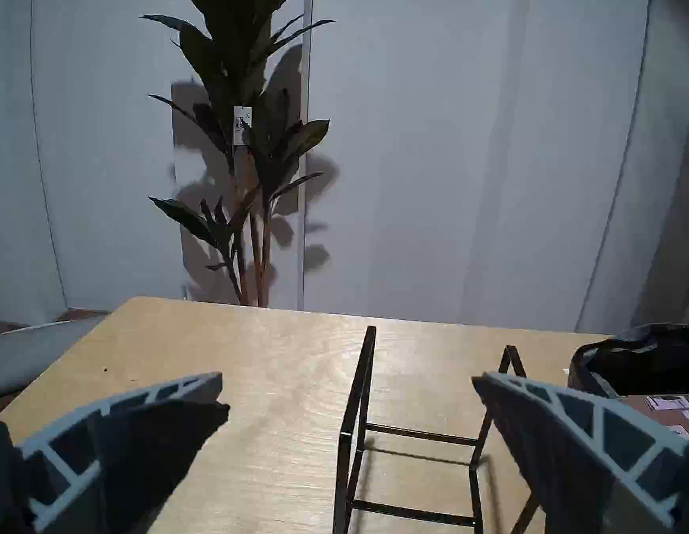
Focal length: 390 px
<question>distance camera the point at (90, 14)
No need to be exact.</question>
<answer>1.4 meters.</answer>
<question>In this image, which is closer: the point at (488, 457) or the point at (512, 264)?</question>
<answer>The point at (488, 457).</answer>
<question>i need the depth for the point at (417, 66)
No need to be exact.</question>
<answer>1.5 meters.</answer>
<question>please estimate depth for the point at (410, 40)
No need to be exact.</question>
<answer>1.5 meters.</answer>
